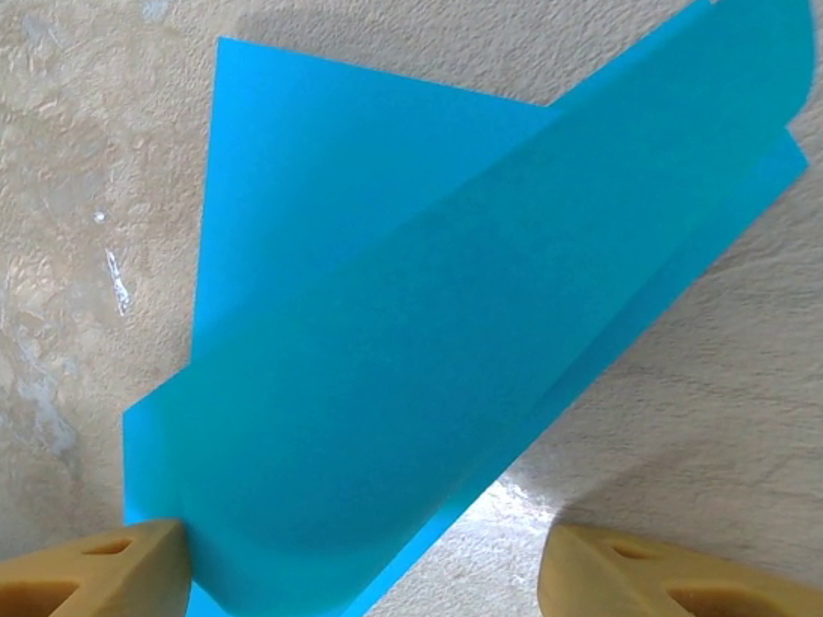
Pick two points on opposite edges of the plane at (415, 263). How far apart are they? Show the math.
Real size ≈ 7.1 cm
Edges: (216, 65), (563, 410)
Size in pixels = √((563 - 216)² + (410 - 65)²) = 489 px
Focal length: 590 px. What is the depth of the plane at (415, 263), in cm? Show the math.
Distance from the camera = focal length × real size / size in pixels = 590 × 7.1 / 489 = 8.6 cm
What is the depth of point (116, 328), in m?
0.113
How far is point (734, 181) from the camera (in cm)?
6.7
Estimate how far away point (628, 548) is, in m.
0.081
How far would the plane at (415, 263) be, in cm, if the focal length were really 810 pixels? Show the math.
Distance from the camera = focal length × real size / size in pixels = 810 × 7.1 / 489 = 11.8 cm
